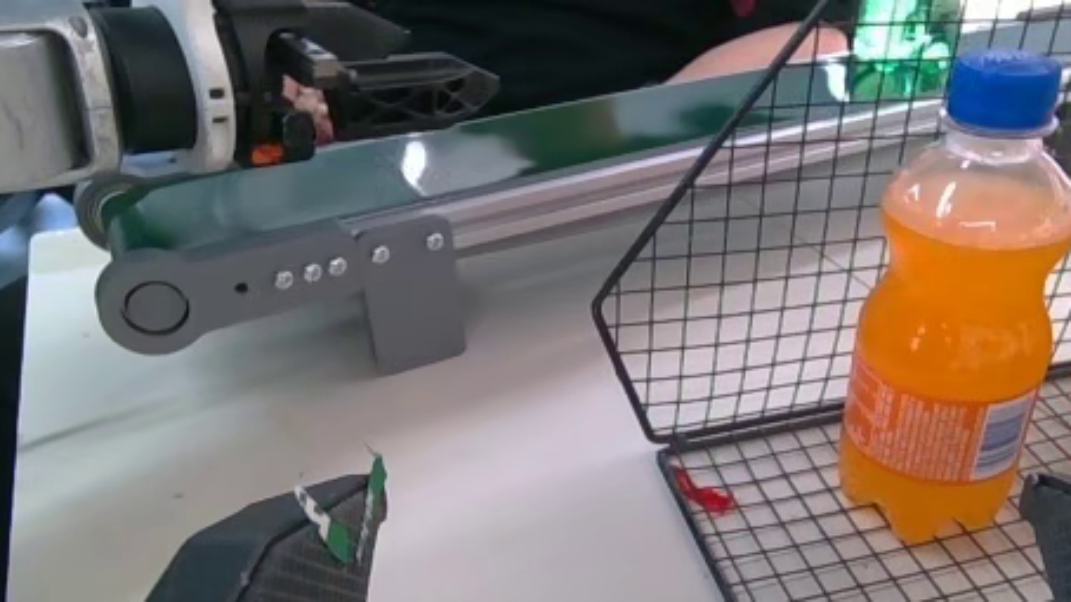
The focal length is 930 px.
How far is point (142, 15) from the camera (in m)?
0.317
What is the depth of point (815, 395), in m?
0.398
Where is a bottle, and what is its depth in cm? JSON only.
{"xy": [982, 213], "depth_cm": 26.5}
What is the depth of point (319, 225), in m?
0.377
